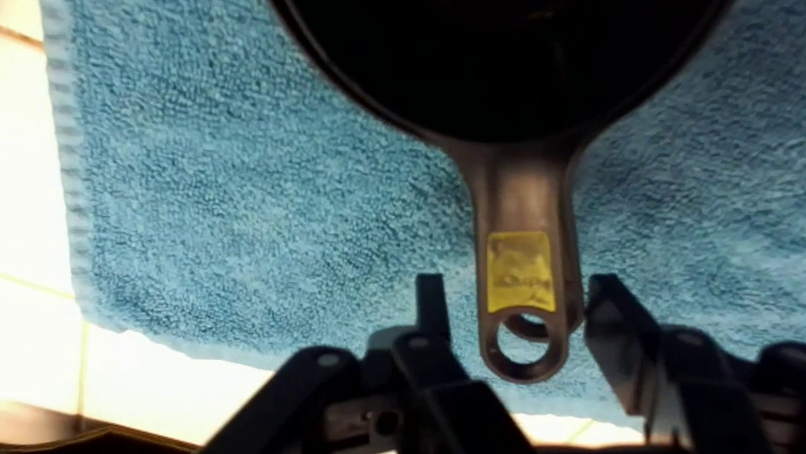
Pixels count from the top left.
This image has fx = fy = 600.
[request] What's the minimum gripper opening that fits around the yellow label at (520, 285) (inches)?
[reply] Roughly 0.6 in.
